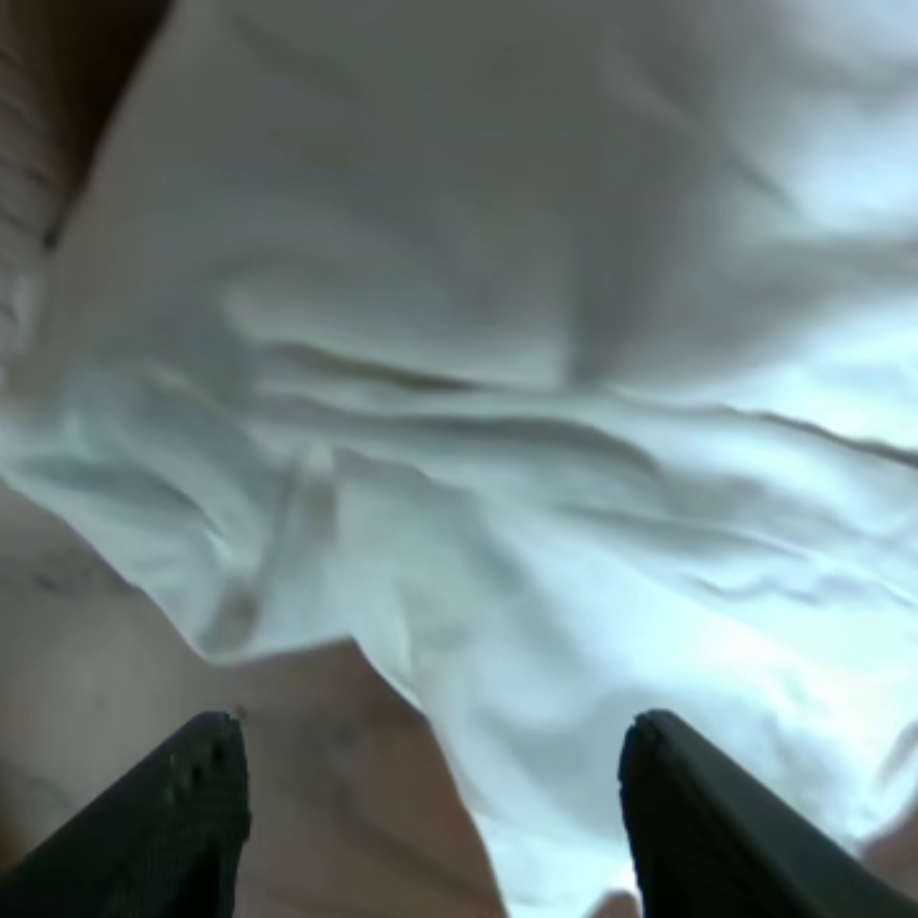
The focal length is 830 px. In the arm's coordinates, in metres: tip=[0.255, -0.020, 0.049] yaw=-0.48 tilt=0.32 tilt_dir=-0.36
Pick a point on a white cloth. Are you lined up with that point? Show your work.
White cloth: at (745, 218)
Spot straight below the gripper: (333, 535)
Gap right in the image: about 0.074 m
Gap up in the image: about 0.051 m
Image right, in the arm's axes = (cos(yaw), sin(yaw)) = (cos(-0.48), sin(-0.48)) = (0.887, -0.462)
Image up, in the arm's axes = (-sin(yaw), cos(yaw)) = (0.462, 0.887)
Move = gap right * image right + gap up * image up = 0.074 * (0.887, -0.462) + 0.051 * (0.462, 0.887) = (0.089, 0.011) m
New position = tip + move = (0.255, -0.020) + (0.089, 0.011) = (0.344, -0.009) m
Length of the move = sqrt(0.089^2 + 0.011^2) = 0.090 m
Lined up (within 0.02 m)? 0.090 >= 0.02, so no
